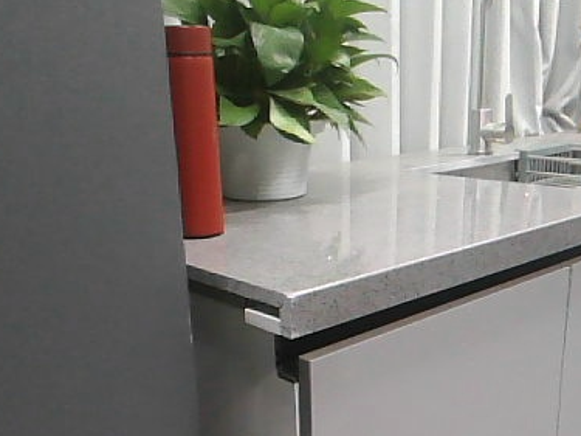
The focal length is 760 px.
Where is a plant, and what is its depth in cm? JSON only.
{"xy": [271, 56], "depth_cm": 101.9}
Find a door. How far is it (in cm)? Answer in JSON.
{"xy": [0, 328], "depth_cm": 55.7}
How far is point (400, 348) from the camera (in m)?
0.864
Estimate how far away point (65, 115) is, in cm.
56.2
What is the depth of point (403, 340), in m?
0.865
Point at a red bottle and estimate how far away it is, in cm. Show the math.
Pixel: (195, 126)
Edges: (187, 25), (205, 236)
Apparent span = sqrt((205 - 187)^2 + (236 - 25)^2) = 212 px
Actual span ≈ 23.8 cm
Distance from the camera = focal length * actual span / apparent span = 760 * 23.8 / 212 = 85.3 cm
